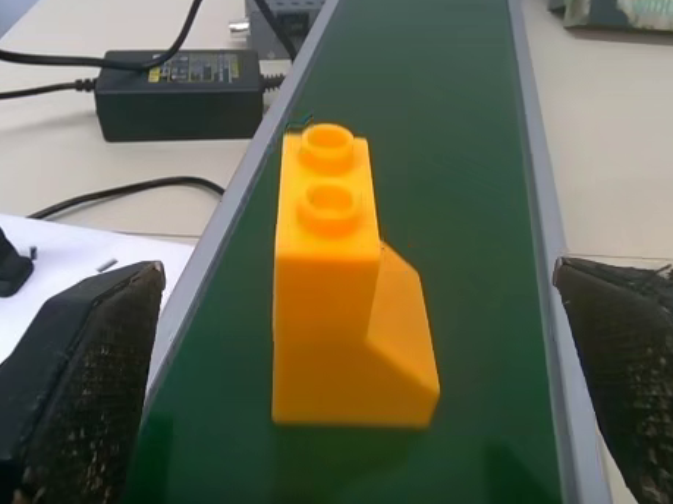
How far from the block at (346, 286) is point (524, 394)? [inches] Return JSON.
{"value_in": 2.2}
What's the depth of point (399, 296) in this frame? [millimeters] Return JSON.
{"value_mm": 115}
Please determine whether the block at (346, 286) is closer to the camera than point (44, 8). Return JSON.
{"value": true}
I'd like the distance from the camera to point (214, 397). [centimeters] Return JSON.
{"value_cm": 11.8}
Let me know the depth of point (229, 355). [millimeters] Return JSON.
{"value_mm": 126}
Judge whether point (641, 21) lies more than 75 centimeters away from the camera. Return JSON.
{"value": false}
